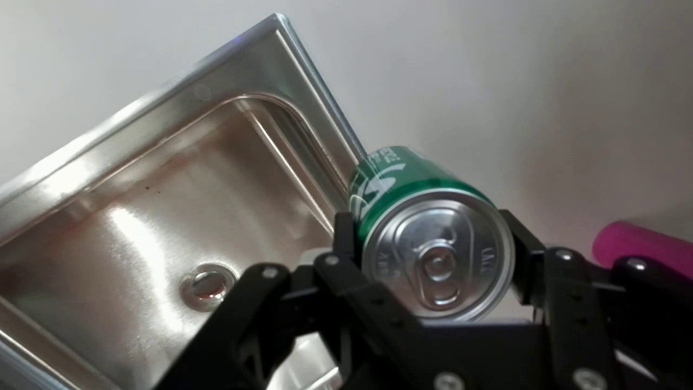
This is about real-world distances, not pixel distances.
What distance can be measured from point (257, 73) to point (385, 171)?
0.19 meters

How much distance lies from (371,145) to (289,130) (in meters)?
0.08

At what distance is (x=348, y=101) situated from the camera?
0.35 metres

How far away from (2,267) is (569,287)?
0.50m

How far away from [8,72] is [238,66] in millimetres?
159

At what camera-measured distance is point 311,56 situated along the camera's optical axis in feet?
1.08

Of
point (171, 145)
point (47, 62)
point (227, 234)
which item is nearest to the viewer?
point (47, 62)

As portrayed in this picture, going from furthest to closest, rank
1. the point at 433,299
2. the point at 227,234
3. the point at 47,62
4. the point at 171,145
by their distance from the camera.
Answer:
1. the point at 227,234
2. the point at 171,145
3. the point at 47,62
4. the point at 433,299

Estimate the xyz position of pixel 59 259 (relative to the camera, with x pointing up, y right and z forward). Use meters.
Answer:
(-0.065, -0.303, 0.415)

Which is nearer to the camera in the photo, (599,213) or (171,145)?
(171,145)

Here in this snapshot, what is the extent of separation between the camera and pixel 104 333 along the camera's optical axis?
453mm

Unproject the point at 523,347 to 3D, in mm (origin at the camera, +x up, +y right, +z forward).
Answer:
(-34, 39, 88)

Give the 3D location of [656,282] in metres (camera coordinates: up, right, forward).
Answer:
(-0.023, 0.082, 0.107)

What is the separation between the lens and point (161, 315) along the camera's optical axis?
1.505 ft

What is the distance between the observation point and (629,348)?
4.53 inches

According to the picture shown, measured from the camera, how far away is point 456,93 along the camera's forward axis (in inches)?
14.49

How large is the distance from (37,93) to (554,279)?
353 millimetres

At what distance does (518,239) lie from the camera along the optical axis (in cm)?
14.0

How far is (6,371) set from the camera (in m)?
0.43

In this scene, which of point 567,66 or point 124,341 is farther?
point 124,341

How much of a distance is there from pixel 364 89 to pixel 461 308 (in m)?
0.24

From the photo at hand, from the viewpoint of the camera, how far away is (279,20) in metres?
0.31

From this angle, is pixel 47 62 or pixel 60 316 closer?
pixel 47 62
